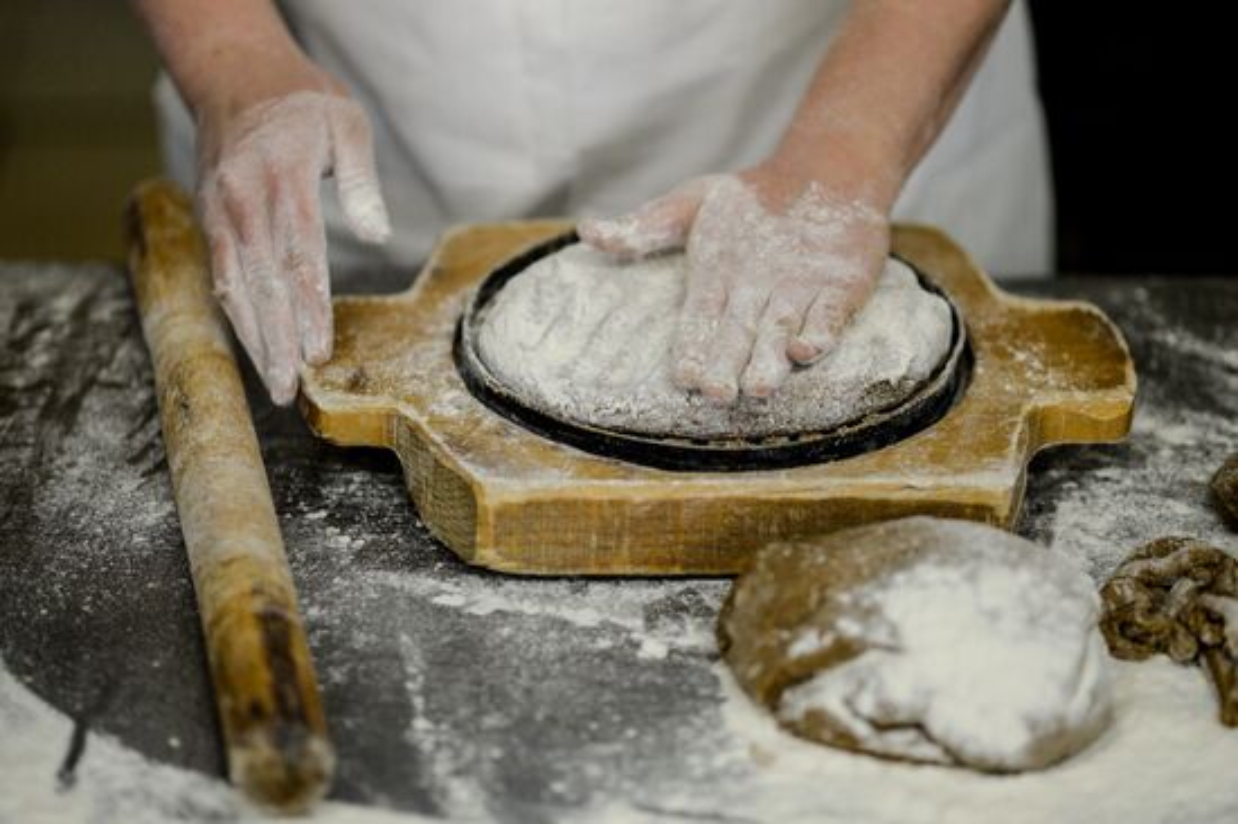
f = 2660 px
Query: How far does the camera sit from the spot at (449, 442)?
Result: roughly 136 cm
Query: Tell me the distance from the viewpoint to the wooden rolling pin.
Result: roughly 129 cm
Query: How far into the scene is the flour-dusted wooden board located at (698, 512), counting from the camera?
Result: roughly 133 cm
Query: Give me the range from the camera to the bread dough located at (631, 338).
Result: roughly 141 cm
Query: How far from the camera would you say the dark round baking pan is?
Result: roughly 133 cm
Query: Straight-line distance, the flour-dusted wooden board located at (698, 512) to the bread dough located at (631, 338)?
Result: roughly 13 cm
Query: Camera distance of the spot at (761, 208)?
Result: roughly 146 cm
Query: farther from camera: the spot at (262, 133) or the spot at (1041, 660)?
Result: the spot at (262, 133)
